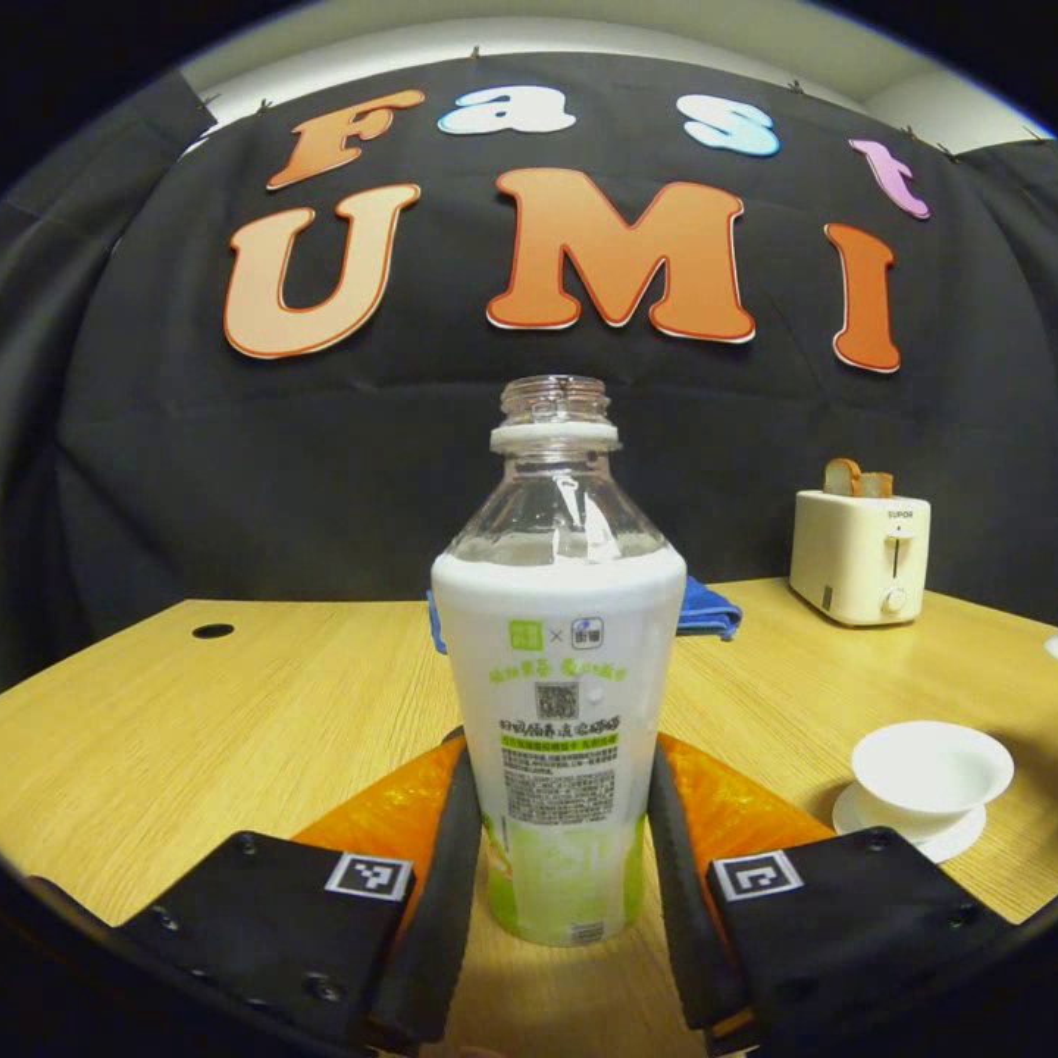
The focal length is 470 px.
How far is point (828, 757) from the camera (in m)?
0.249
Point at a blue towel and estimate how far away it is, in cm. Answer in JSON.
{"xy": [713, 614], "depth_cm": 52.0}
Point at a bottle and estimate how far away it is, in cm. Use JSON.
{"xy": [556, 575], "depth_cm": 8.6}
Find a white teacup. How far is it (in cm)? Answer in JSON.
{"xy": [916, 776], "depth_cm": 14.2}
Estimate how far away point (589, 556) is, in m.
0.089
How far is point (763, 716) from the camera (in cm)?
31.9
